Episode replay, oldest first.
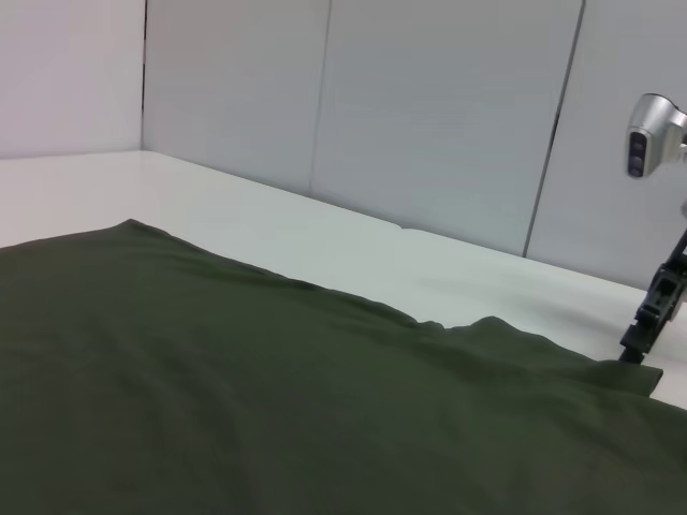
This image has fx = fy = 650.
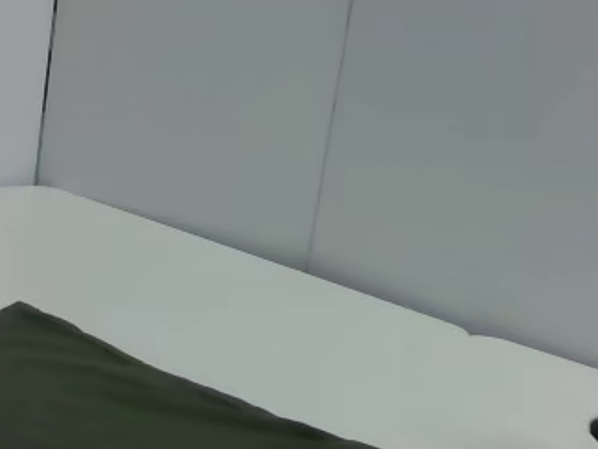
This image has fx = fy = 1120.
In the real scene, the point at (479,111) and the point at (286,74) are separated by 212 mm, point to point.
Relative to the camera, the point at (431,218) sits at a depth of 1083 mm.
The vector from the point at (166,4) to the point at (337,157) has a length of 266 mm.
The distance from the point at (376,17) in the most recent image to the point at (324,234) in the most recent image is 223 mm.
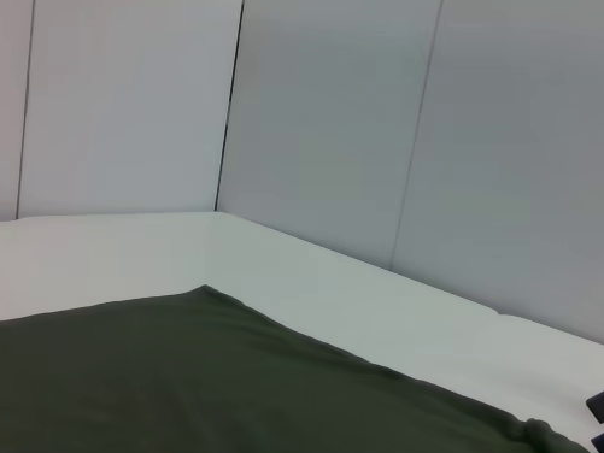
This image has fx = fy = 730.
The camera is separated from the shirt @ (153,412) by 559 mm.
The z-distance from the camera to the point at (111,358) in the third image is 644 mm.
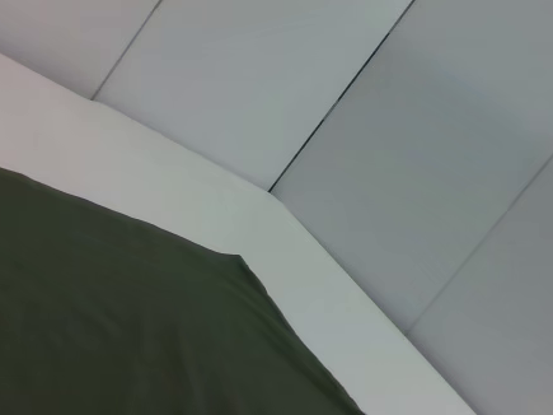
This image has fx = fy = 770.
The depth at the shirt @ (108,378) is 494 mm.
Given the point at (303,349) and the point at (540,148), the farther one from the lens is the point at (540,148).
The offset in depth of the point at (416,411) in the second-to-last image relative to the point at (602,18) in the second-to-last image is -297 mm.
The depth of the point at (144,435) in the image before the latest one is 524 mm.
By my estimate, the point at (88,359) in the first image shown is 505 mm from the camera.
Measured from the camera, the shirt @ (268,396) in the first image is 488 mm away.
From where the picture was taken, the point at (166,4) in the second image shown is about 1217 mm away.
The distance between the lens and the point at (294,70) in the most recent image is 1272 mm.
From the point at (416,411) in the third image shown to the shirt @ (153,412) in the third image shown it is 228 mm.
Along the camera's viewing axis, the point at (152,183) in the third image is 1255 mm out.
